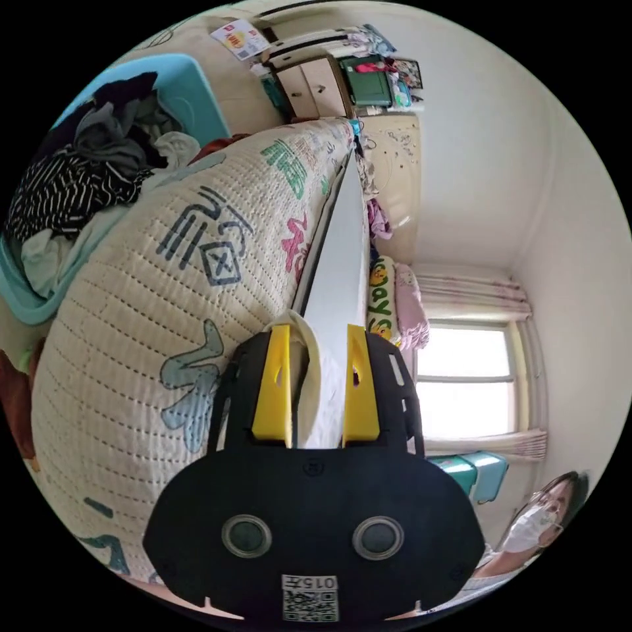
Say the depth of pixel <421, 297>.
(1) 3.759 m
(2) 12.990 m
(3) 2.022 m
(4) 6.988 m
3
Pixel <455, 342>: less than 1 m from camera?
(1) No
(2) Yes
1
